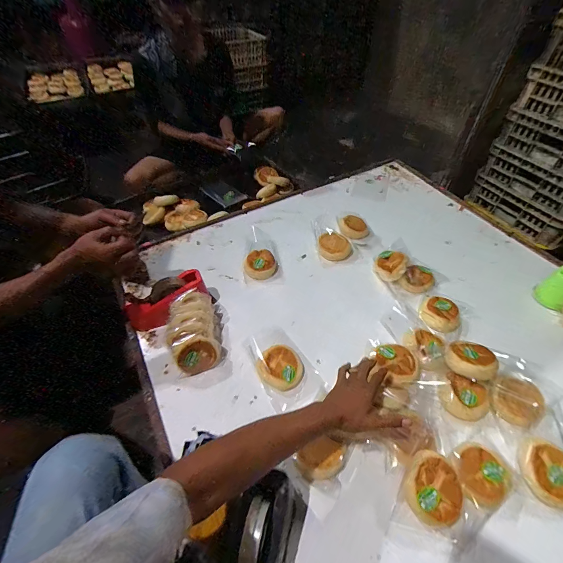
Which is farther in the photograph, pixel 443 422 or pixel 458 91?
pixel 458 91

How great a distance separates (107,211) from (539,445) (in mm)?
959

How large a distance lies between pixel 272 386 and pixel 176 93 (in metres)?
1.21

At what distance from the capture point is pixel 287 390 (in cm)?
66.8

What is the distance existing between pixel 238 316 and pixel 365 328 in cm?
32.7

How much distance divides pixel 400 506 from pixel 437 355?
307 millimetres

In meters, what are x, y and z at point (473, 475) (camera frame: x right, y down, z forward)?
(0.334, 0.336, 0.535)

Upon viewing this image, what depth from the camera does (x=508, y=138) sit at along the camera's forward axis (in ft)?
3.82

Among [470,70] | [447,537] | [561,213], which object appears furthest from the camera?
[470,70]

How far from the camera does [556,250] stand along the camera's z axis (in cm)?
114.2

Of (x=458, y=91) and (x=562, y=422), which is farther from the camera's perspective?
(x=458, y=91)

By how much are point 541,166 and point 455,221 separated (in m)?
0.39

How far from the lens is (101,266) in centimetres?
72.2

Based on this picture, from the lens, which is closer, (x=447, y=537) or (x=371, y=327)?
(x=447, y=537)

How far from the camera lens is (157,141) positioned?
1326mm

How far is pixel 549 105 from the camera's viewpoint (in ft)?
3.35

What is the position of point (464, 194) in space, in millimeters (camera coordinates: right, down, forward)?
(820, -391, 1378)

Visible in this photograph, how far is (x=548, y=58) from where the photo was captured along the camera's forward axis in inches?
38.70

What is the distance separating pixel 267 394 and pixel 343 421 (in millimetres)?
212

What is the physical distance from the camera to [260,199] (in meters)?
1.32

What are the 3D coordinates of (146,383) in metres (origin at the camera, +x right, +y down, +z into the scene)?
(-0.303, 0.231, 0.694)

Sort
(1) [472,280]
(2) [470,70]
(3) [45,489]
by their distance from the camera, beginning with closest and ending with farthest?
1. (3) [45,489]
2. (1) [472,280]
3. (2) [470,70]

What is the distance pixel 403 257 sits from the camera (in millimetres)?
855
